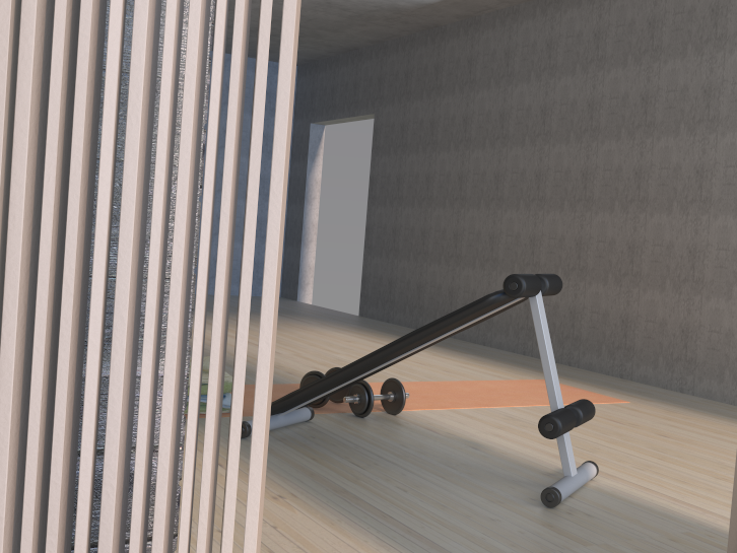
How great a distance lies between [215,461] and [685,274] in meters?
5.10

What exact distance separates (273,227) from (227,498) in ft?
1.09

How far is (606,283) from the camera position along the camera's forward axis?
247 inches

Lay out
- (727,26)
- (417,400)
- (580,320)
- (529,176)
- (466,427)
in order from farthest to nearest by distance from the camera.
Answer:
(529,176), (580,320), (727,26), (417,400), (466,427)

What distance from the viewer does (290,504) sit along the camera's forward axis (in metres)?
2.76

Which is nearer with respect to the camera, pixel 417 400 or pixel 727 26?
pixel 417 400

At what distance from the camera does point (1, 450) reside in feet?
3.10

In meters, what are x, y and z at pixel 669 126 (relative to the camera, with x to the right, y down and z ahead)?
(1.95, -0.97, 5.86)

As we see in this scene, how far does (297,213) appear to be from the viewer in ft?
34.4

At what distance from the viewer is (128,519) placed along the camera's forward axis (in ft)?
5.07

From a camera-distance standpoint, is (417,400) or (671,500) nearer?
(671,500)

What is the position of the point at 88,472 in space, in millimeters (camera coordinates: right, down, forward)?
(-309, 217, 991)

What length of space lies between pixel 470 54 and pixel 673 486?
202 inches

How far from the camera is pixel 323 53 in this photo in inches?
385

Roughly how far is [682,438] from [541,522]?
1.74m

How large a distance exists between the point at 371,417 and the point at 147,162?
323cm

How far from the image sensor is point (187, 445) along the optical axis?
1050 mm

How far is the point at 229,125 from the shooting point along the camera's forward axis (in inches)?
41.1

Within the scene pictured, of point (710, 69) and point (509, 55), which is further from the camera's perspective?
point (509, 55)

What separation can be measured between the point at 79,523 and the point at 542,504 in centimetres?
223

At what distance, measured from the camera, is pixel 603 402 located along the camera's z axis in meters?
5.09

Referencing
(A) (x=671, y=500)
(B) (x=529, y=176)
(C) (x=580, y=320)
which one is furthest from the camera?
(B) (x=529, y=176)

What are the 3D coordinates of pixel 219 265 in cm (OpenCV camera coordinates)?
(-17, -1, 105)
